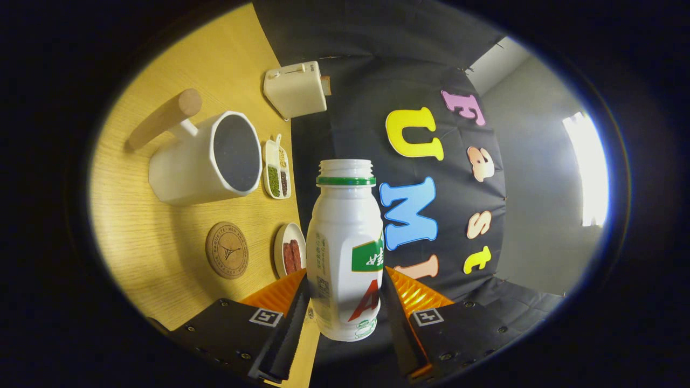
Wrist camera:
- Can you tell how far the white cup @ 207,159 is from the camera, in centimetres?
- 8.6 cm
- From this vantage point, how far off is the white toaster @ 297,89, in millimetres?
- 364 mm
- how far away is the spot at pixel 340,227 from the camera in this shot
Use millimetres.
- 94 mm
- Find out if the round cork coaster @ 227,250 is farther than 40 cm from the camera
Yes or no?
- no
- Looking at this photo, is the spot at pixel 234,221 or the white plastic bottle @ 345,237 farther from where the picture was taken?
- the spot at pixel 234,221
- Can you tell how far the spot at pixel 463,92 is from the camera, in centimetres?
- 71.3 cm
